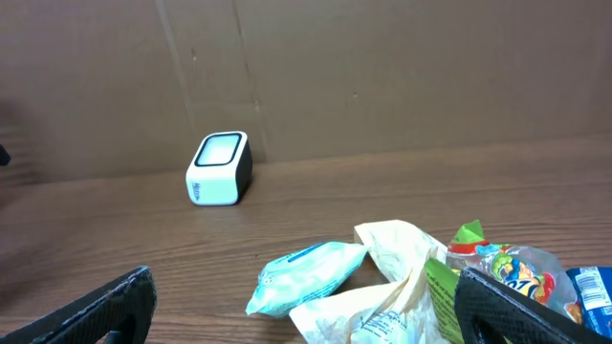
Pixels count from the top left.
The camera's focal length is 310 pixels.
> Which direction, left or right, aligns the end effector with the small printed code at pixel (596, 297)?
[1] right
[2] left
1
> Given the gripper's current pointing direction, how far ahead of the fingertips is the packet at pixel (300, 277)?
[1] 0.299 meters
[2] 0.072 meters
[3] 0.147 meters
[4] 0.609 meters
3
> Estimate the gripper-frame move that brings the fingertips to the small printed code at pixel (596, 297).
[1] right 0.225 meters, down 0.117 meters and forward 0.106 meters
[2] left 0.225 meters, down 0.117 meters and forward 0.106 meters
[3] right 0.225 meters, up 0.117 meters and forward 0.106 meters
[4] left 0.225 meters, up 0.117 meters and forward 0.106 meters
1
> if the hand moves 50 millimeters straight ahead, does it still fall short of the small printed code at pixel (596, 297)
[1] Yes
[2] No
1
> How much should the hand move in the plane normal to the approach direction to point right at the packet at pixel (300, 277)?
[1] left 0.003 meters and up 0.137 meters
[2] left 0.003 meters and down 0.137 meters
2
